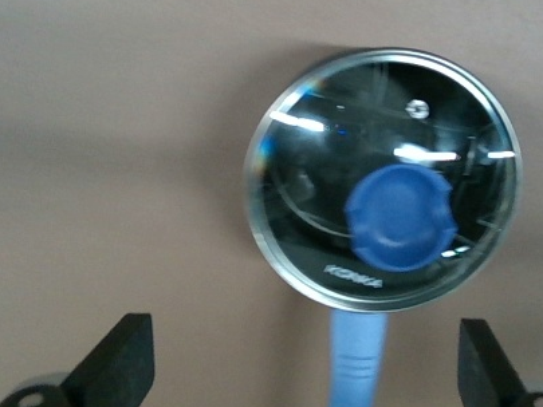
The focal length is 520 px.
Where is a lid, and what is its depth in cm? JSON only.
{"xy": [410, 216], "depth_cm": 28.3}
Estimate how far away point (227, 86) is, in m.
0.382
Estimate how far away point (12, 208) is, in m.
0.389
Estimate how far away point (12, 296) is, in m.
0.406
